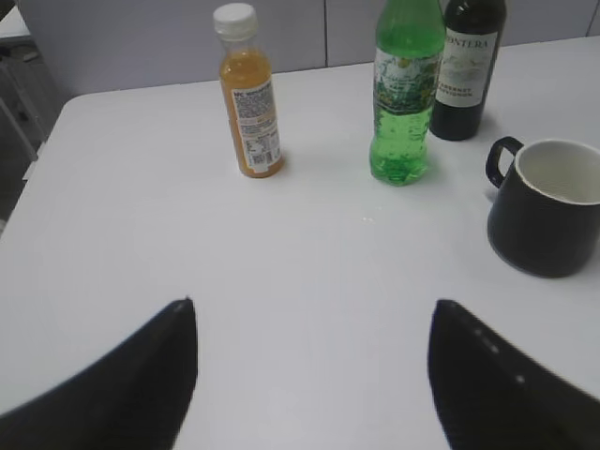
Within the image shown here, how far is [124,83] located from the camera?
0.68m

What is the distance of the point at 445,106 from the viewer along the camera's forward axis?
0.52 meters

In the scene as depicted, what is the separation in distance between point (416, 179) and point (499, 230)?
0.12 meters

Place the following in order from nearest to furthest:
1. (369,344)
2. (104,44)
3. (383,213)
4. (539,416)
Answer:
(539,416) → (369,344) → (383,213) → (104,44)

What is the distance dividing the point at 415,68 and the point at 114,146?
37.5cm

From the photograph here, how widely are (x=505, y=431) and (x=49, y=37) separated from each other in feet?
2.32

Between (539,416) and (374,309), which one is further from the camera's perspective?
(374,309)

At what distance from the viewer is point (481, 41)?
0.45 m

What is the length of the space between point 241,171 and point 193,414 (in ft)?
0.90

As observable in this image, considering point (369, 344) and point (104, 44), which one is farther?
point (104, 44)

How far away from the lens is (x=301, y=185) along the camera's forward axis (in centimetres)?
51.2

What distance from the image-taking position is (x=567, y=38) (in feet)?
2.35

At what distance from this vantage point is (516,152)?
1.392ft

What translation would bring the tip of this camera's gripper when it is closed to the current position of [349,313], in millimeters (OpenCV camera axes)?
(37, 56, 275)

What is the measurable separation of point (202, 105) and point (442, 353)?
0.58 m

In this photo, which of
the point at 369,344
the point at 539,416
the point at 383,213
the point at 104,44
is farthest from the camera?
the point at 104,44

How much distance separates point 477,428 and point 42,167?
574 mm

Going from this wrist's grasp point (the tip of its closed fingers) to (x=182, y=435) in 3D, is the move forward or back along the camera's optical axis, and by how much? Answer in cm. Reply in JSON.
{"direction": "forward", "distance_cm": 21.0}

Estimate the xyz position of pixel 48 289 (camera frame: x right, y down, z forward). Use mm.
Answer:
(-231, 72, 421)

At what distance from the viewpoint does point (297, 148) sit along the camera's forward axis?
0.56 meters

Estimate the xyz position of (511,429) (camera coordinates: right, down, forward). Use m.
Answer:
(0.035, 0.037, 0.079)

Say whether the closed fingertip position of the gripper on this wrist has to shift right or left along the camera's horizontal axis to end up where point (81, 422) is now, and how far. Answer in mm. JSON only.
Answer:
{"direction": "left", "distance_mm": 34}

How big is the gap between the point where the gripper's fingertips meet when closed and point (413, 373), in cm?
26.7

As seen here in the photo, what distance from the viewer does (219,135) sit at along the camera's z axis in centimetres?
58.4

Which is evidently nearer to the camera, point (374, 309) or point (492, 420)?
point (492, 420)

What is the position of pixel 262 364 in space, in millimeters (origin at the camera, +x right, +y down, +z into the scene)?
(-32, 122, 366)

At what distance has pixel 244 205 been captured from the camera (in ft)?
1.62
